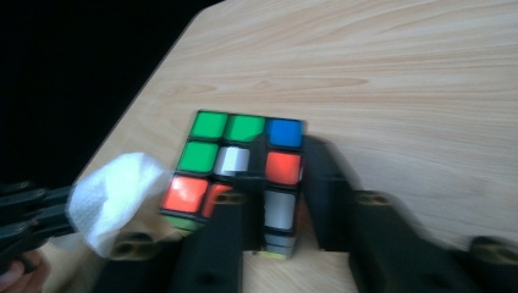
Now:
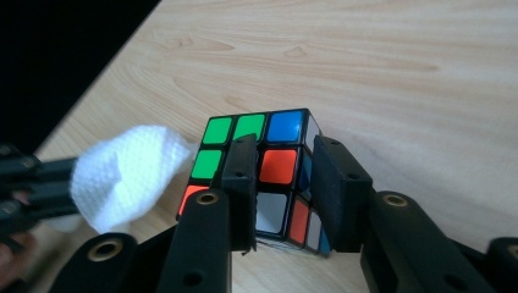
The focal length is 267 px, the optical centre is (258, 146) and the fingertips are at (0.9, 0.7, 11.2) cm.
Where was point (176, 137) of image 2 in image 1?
[153, 160]
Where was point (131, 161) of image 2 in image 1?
[115, 182]
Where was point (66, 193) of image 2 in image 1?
[65, 212]
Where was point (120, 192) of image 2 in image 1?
[107, 208]
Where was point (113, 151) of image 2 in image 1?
[102, 176]
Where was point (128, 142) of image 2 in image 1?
[114, 167]
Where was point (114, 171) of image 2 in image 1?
[102, 191]
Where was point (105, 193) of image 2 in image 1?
[96, 210]
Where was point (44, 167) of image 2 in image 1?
[51, 194]
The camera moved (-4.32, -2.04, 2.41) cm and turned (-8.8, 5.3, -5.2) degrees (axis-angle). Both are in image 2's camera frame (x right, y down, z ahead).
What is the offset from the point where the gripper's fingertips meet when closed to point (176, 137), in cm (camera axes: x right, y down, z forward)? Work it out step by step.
In image 1: (153, 160)
Lens distortion: small
Without the rotation = (153, 160) rotated by (8.8, -5.3, 5.2) degrees = (124, 107)
Parallax in x = 124 - 176 = -52 px
Pixels from centre = 124 - 258 = -134 px
Depth = (focal length * move right - pixels from centre * move ahead) / parallax = (267 * (-4.32) - (-134) * 2.41) / (-52) = (-1153.44 - (-322.94)) / (-52) = -830.5 / (-52) = 16.0 cm
Right of the camera = (x - centre x) * depth / focal length = (176 - 258) * 16.0 / 267 = -4.9 cm
Down from the camera = (y - centre y) * depth / focal length = (137 - 146) * 16.0 / 267 = -0.5 cm
From the fingertips = (right, down, depth) - fingertips = (-4.9, -0.5, 16.0) - (0.9, 0.7, 11.2) = (-5.8, -1.2, 4.8) cm
Between the fingers? no
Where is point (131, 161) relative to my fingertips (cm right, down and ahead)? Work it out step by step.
In image 1: (115, 182)
Lens distortion: small
Without the rotation = (115, 182) rotated by (8.8, -5.3, 5.2) degrees = (81, 127)
Parallax in x = 81 - 131 = -50 px
Pixels from centre = 81 - 258 = -177 px
Depth = (focal length * move right - pixels from centre * move ahead) / parallax = (267 * (-4.32) - (-177) * 2.41) / (-50) = (-1153.44 - (-426.57)) / (-50) = -726.87 / (-50) = 14.5 cm
Right of the camera = (x - centre x) * depth / focal length = (131 - 258) * 14.5 / 267 = -6.9 cm
Down from the camera = (y - centre y) * depth / focal length = (161 - 146) * 14.5 / 267 = 0.8 cm
From the fingertips = (right, down, depth) - fingertips = (-6.9, 0.8, 14.5) - (0.9, 0.7, 11.2) = (-7.8, 0.1, 3.3) cm
Between the fingers? no
